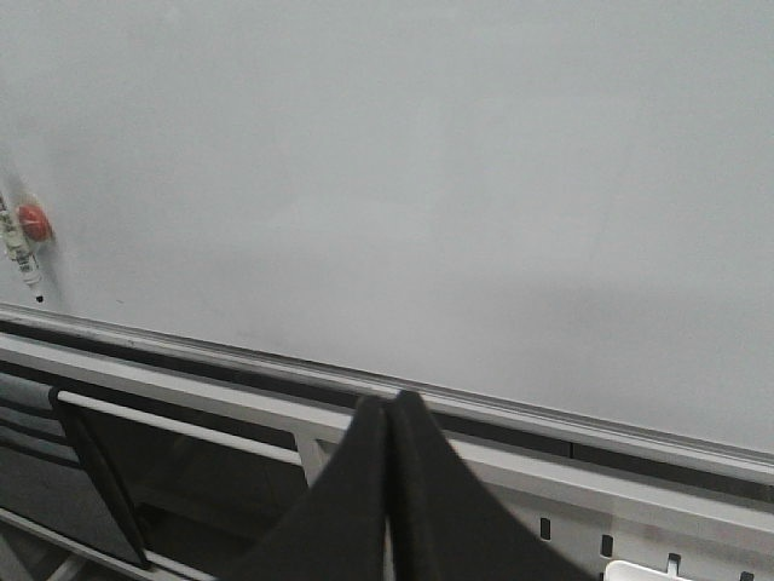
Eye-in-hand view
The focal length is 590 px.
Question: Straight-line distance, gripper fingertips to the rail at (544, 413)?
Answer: about 25.5 centimeters

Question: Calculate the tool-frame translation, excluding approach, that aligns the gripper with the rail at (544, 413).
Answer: 9.3 centimeters to the right and 12.7 centimeters down

